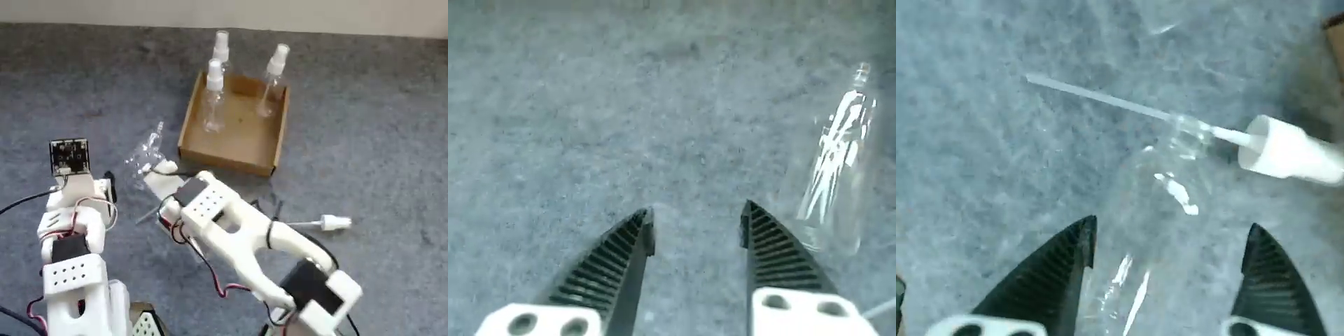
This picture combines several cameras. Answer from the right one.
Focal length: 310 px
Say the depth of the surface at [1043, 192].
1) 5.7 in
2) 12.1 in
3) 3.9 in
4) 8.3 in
1
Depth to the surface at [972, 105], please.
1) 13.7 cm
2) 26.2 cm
1
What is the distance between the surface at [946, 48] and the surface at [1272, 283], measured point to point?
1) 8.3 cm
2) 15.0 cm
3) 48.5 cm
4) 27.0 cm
2
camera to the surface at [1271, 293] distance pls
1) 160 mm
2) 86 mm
2
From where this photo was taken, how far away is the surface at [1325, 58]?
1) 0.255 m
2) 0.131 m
2
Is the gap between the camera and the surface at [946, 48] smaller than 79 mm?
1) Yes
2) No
2
